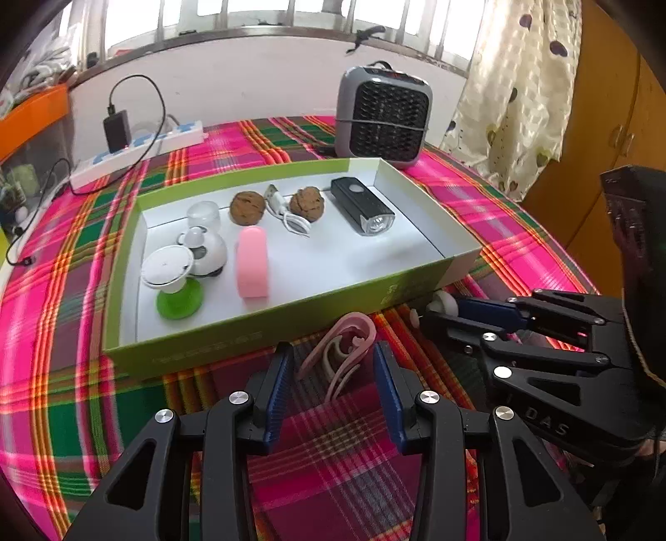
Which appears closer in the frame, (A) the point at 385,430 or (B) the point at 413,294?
(A) the point at 385,430

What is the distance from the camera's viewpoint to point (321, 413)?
0.380ft

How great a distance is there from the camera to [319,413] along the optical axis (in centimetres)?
11.6

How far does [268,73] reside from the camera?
0.393 metres

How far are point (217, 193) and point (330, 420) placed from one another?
192 millimetres

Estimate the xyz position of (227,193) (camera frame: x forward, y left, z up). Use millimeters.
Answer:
(199, 91, 77)

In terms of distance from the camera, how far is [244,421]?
70 millimetres

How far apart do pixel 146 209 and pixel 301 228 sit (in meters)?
0.138

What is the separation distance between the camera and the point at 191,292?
139mm

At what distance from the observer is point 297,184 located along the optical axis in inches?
8.83

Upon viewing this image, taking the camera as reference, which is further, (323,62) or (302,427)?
(323,62)

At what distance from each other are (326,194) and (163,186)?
7.47 inches

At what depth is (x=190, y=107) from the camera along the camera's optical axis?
38.1 cm

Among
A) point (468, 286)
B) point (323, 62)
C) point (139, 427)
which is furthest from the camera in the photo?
point (323, 62)

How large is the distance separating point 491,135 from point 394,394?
803 millimetres

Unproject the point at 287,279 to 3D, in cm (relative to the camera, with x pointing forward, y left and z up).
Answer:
(16.7, 3.0, 0.3)

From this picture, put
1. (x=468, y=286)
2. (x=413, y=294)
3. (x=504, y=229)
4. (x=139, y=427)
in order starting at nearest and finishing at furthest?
1. (x=139, y=427)
2. (x=413, y=294)
3. (x=468, y=286)
4. (x=504, y=229)

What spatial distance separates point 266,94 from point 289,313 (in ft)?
1.765

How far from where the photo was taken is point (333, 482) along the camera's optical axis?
9.3cm

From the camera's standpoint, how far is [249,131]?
374 mm

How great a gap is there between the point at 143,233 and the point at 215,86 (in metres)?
0.424

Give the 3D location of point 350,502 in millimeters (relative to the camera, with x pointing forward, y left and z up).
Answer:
(87, -8, -102)
